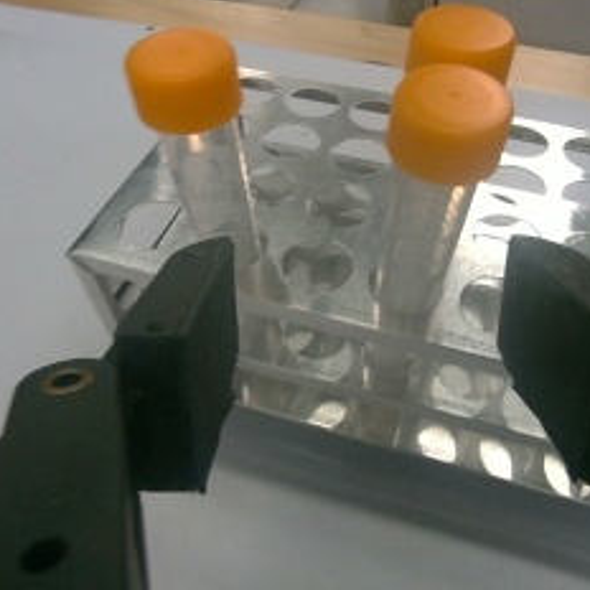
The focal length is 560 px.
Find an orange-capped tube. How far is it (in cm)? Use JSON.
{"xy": [464, 36], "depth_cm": 10.6}
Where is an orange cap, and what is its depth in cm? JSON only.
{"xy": [181, 62], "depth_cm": 10.0}
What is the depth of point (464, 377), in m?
0.149
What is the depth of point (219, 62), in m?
0.101
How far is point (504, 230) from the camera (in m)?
0.152
